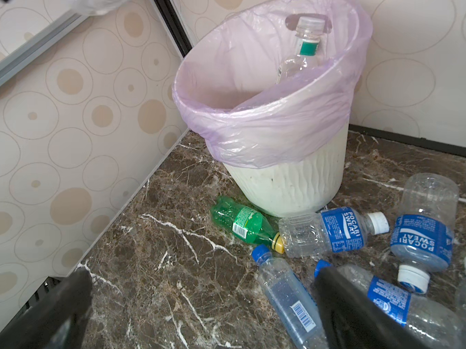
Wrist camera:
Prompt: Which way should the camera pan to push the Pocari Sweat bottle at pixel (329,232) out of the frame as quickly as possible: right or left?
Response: Left.

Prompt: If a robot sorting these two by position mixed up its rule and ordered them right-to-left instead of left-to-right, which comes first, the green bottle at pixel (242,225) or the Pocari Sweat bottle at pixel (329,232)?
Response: The Pocari Sweat bottle.

